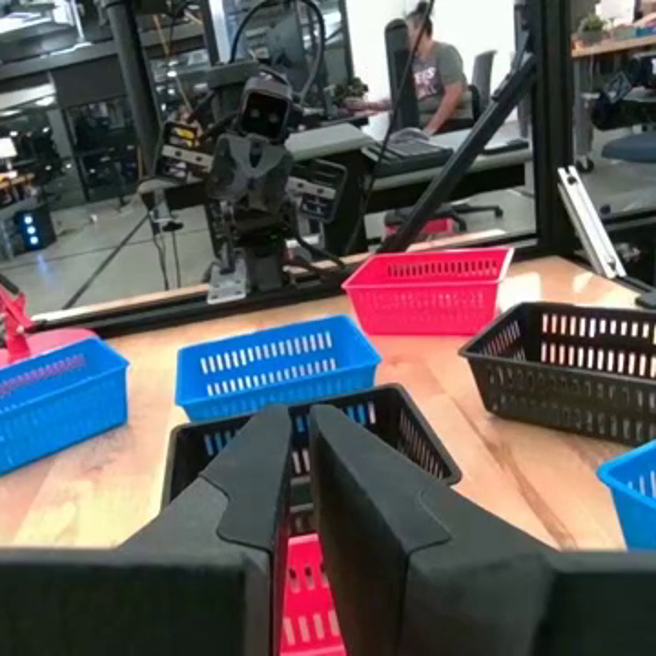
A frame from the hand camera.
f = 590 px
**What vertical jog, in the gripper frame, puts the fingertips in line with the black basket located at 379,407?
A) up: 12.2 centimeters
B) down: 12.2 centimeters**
B

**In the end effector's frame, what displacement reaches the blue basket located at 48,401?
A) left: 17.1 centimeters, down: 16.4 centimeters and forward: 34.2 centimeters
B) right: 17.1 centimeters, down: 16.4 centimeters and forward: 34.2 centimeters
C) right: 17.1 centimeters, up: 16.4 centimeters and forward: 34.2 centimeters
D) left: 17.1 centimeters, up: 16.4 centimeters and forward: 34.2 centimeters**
A

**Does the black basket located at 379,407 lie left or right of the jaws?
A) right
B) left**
A

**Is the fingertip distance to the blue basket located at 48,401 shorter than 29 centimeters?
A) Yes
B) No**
B

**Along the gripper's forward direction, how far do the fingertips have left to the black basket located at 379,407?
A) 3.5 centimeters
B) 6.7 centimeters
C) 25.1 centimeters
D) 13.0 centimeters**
C

